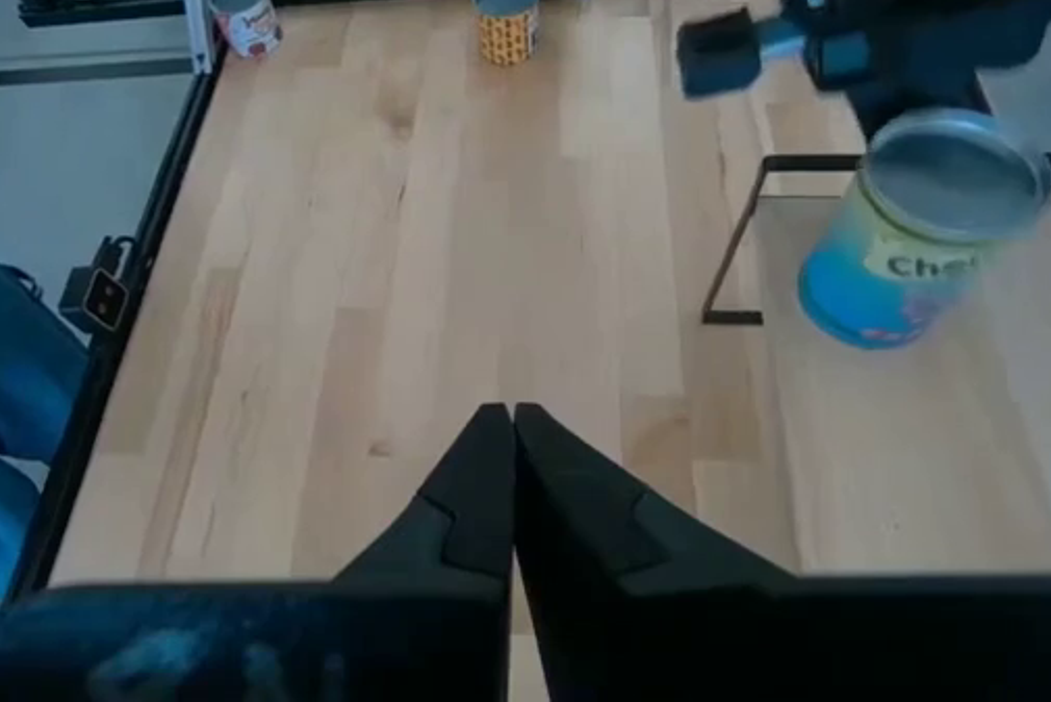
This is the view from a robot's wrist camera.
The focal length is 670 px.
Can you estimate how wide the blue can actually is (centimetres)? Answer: 6.8
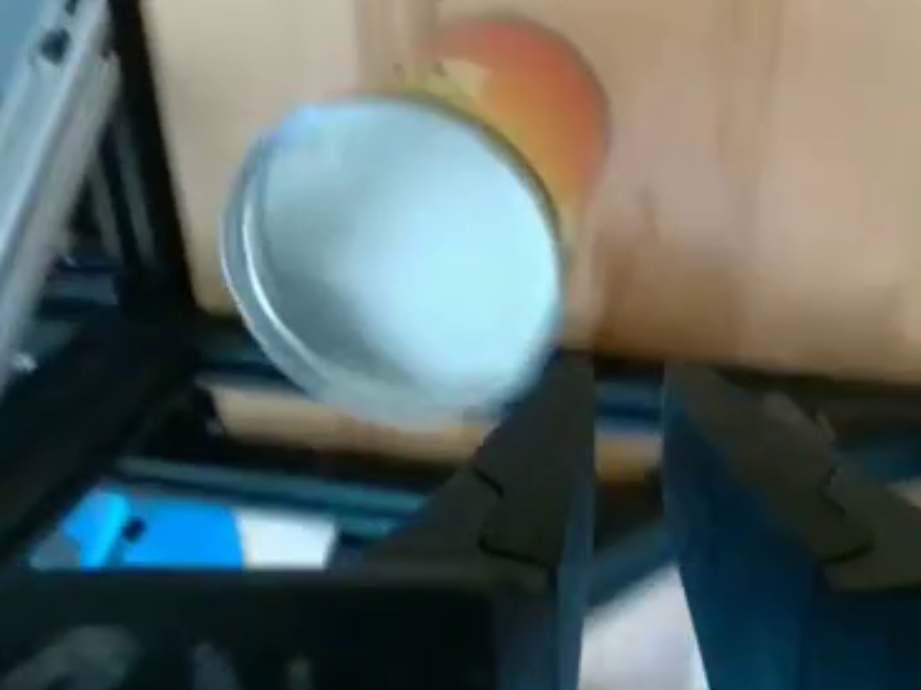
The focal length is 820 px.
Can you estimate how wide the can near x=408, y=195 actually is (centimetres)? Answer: 6.2
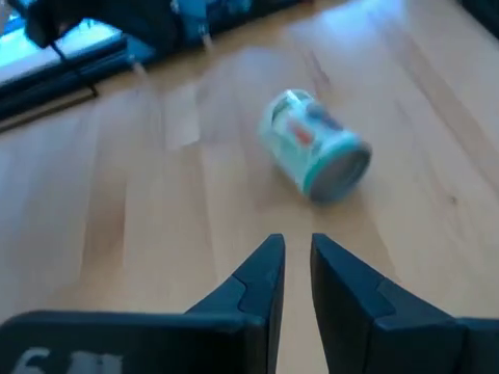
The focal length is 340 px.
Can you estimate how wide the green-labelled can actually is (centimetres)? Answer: 5.8
